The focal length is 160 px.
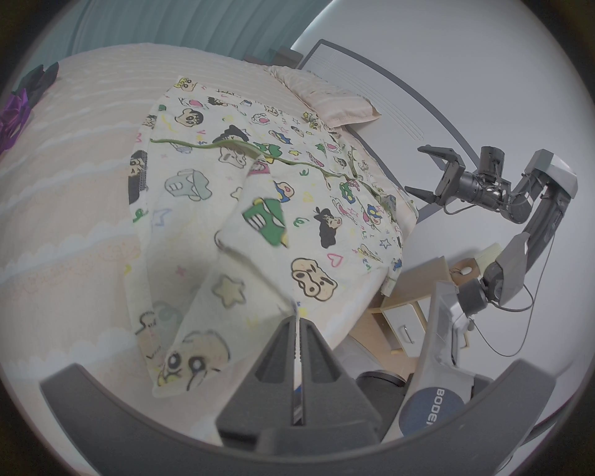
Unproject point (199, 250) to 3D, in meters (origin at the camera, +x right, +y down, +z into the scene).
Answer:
(-0.069, 0.009, 0.104)

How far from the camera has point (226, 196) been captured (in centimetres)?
14.2

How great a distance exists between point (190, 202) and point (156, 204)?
2.9 cm

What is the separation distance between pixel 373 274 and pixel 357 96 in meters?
0.985

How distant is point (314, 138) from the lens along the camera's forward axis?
36.8 centimetres

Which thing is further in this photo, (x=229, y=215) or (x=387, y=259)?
(x=387, y=259)

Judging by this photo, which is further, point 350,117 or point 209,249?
point 350,117

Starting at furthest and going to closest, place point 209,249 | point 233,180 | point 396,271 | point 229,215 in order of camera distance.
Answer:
point 396,271 → point 233,180 → point 229,215 → point 209,249

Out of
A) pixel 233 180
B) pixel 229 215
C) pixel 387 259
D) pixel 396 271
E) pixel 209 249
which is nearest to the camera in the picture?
pixel 209 249

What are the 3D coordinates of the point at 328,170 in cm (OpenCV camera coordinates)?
(6.4, -13.3, 30.1)

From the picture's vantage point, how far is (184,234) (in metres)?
0.103

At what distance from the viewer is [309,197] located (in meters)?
0.220

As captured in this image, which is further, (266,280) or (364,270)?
(364,270)

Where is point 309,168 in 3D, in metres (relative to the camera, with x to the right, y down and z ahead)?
(0.022, -0.113, 0.246)

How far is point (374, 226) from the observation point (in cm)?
30.9

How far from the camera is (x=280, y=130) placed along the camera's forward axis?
11.70 inches

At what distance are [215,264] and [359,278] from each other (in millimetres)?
164

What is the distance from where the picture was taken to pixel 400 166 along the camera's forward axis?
720 millimetres

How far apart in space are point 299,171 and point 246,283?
7.29 inches

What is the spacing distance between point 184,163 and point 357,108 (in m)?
0.886

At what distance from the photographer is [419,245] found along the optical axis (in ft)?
2.582

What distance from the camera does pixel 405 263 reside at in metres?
0.875

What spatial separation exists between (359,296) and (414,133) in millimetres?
923
